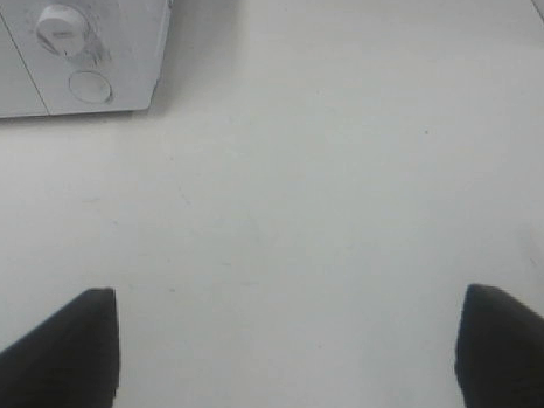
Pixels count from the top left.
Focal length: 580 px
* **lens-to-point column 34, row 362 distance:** 3.5 in
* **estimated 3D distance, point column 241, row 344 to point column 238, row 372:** 0.8 in
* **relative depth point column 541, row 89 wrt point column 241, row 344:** 5.3 in
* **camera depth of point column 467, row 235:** 17.4 in
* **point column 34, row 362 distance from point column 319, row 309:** 13.3 in
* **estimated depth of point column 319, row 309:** 16.3 in
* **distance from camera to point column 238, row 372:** 15.4 in
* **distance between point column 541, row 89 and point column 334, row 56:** 7.8 in
